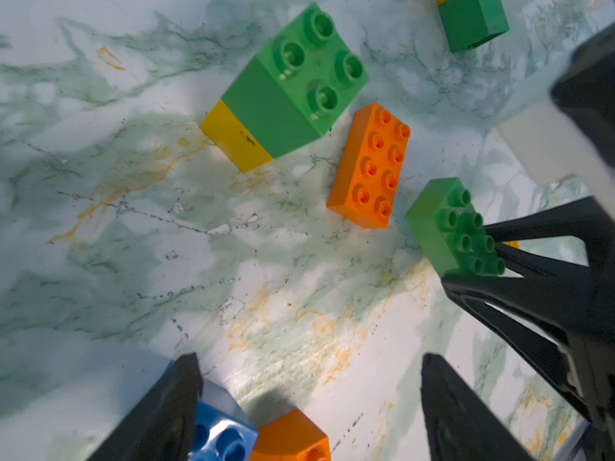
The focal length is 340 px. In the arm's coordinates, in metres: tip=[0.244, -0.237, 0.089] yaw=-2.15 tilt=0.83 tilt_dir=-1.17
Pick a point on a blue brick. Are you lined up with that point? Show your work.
Blue brick: at (225, 438)
Where the gripper would land, going straight down: (219, 325)
Error right in the image ≈ -0.009 m
Error up in the image ≈ -0.027 m
Image right, in the arm's axes = (cos(yaw), sin(yaw)) = (cos(-2.15), sin(-2.15)) = (-0.547, -0.837)
Image up, in the arm's axes = (-sin(yaw), cos(yaw)) = (0.837, -0.547)
Move = error right × image right + error up × image up = -0.009 × (-0.547, -0.837) + (-0.027) × (0.837, -0.547) = (-0.018, 0.022) m
New position = tip + move = (0.244, -0.237) + (-0.018, 0.022) = (0.226, -0.215) m
Distance to move = √((-0.018)² + 0.022²) = 0.028 m
Lined up (within 0.02 m)? 0.028 ≥ 0.02, so no
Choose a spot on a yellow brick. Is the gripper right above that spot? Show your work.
Yellow brick: at (222, 126)
Where the gripper would land, going straight down: (219, 325)
Error right in the image ≈ -0.010 m
Error up in the image ≈ 0.083 m
Image right, in the arm's axes = (cos(yaw), sin(yaw)) = (cos(-2.15), sin(-2.15)) = (-0.547, -0.837)
Image up, in the arm's axes = (-sin(yaw), cos(yaw)) = (0.837, -0.547)
Move = error right × image right + error up × image up = -0.010 × (-0.547, -0.837) + 0.083 × (0.837, -0.547) = (0.075, -0.037) m
New position = tip + move = (0.244, -0.237) + (0.075, -0.037) = (0.319, -0.274) m
Distance to move = √(0.075² + (-0.037)²) = 0.084 m
Lined up (within 0.02 m)? 0.084 ≥ 0.02, so no
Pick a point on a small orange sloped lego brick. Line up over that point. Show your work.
Small orange sloped lego brick: at (366, 181)
Where the gripper would land, going straight down: (219, 325)
Error right in the image ≈ 0.074 m
Error up in the image ≈ 0.069 m
Image right, in the arm's axes = (cos(yaw), sin(yaw)) = (cos(-2.15), sin(-2.15)) = (-0.547, -0.837)
Image up, in the arm's axes = (-sin(yaw), cos(yaw)) = (0.837, -0.547)
Move = error right × image right + error up × image up = 0.074 × (-0.547, -0.837) + 0.069 × (0.837, -0.547) = (0.017, -0.100) m
New position = tip + move = (0.244, -0.237) + (0.017, -0.100) = (0.261, -0.337) m
Distance to move = √(0.017² + (-0.100)²) = 0.101 m
Lined up to begin with (within 0.02 m)? 0.101 ≥ 0.02, so no
